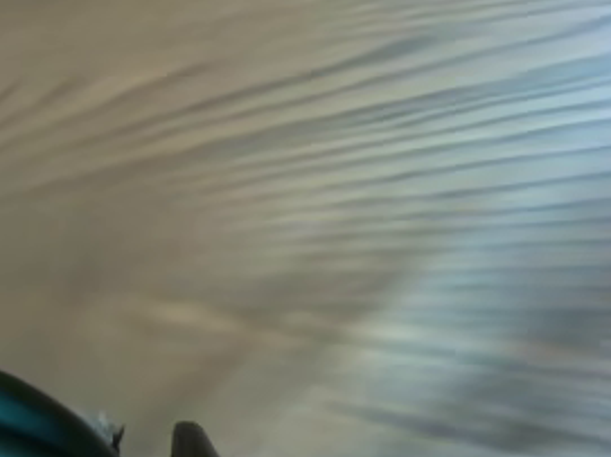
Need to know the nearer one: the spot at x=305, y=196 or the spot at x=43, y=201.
the spot at x=305, y=196
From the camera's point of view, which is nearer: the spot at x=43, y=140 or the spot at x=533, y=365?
the spot at x=533, y=365
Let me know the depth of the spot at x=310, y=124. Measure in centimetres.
33.6cm
